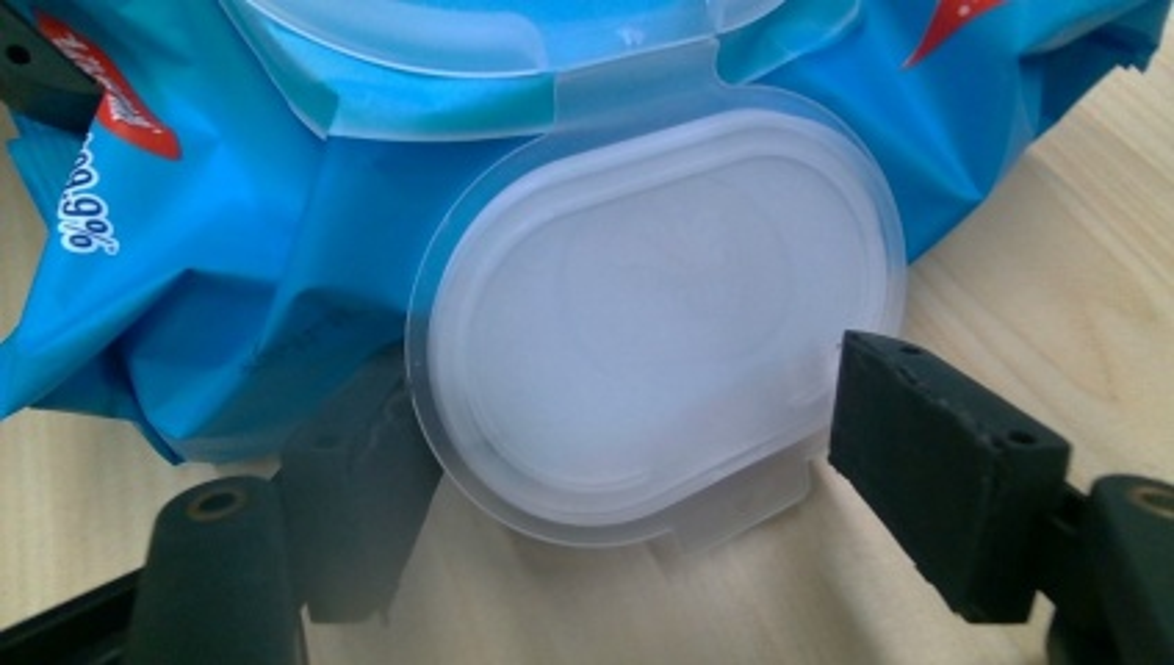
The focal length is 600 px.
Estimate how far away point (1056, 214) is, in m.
0.141
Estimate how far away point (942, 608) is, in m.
0.106
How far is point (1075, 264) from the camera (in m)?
0.135
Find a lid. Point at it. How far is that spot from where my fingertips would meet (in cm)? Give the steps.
Where the fingertips would meet: pixel (633, 366), depth: about 11.2 cm
Lid: pixel (646, 292), depth: about 8.5 cm
Forward = object depth - fingertip depth = 8.5 - 11.2 = -2.7 cm
Right of the fingertips: about 0.0 cm
Down from the fingertips: about -1.2 cm
Distance = sqrt(forward^2 + right^2 + down^2) = sqrt((-2.7)^2 + 0.0^2 + (-1.2)^2) = 3.0 cm
